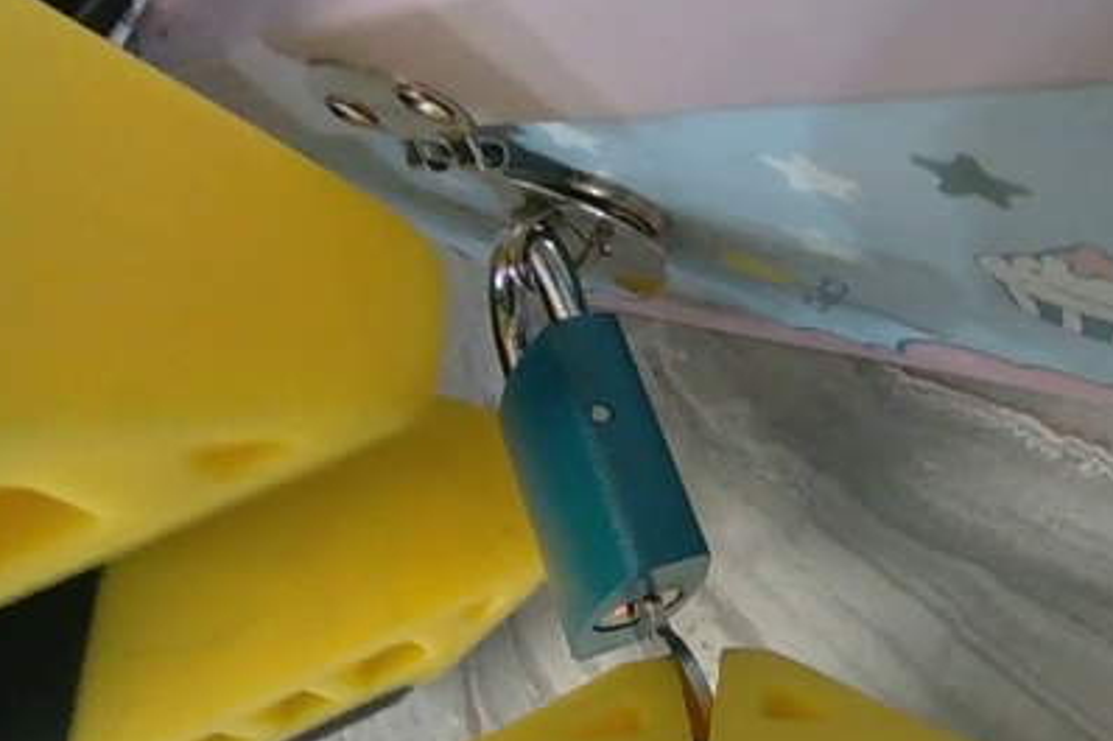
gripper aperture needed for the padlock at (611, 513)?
about 1.4 centimeters
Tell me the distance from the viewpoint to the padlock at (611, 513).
about 9.1 centimeters
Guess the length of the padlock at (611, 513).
about 3.7 centimeters
